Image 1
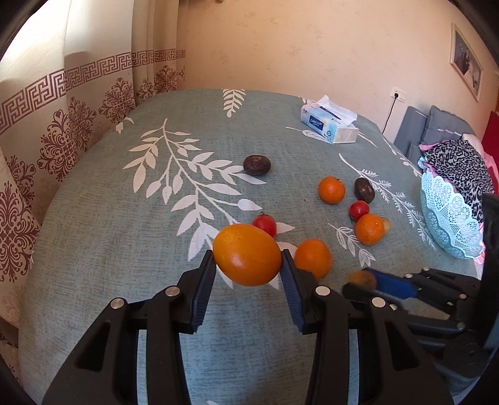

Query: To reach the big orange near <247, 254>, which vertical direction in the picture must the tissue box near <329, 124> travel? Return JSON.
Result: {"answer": "down"}
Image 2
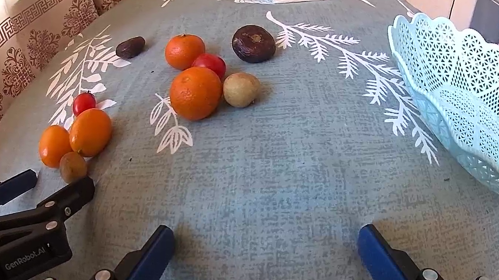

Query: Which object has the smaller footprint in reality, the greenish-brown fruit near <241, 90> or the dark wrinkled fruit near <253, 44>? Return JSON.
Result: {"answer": "greenish-brown fruit"}
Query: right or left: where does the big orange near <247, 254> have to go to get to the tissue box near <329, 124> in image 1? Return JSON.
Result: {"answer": "right"}
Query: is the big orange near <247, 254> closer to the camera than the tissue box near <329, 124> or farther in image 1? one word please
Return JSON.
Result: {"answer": "closer"}
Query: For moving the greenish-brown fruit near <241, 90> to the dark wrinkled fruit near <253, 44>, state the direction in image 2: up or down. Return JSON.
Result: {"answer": "up"}
